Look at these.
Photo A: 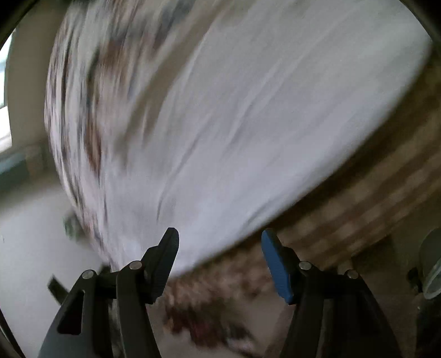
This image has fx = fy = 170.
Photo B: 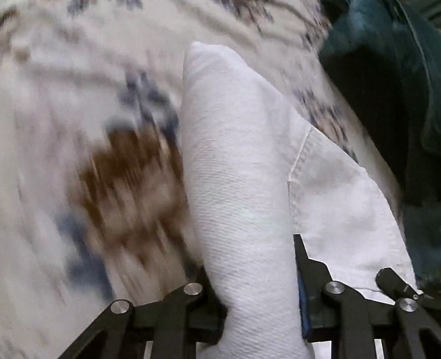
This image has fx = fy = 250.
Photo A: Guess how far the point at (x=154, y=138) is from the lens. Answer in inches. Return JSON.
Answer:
{"answer_in": 6.4}
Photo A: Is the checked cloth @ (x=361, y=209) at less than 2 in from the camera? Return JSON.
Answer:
{"answer": false}
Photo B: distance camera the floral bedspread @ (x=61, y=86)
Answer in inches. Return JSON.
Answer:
{"answer_in": 9.9}
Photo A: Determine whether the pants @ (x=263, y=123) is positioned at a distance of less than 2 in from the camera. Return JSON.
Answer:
{"answer": false}
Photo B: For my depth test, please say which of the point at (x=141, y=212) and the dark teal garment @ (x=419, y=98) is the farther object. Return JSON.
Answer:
{"answer": "dark teal garment @ (x=419, y=98)"}
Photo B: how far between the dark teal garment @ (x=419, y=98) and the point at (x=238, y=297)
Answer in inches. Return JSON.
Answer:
{"answer_in": 29.9}
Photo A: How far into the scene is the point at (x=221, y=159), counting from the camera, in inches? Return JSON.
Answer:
{"answer_in": 5.3}
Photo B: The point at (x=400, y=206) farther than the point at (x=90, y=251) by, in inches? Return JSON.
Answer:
{"answer_in": 17.0}
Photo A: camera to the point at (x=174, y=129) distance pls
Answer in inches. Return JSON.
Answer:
{"answer_in": 5.8}
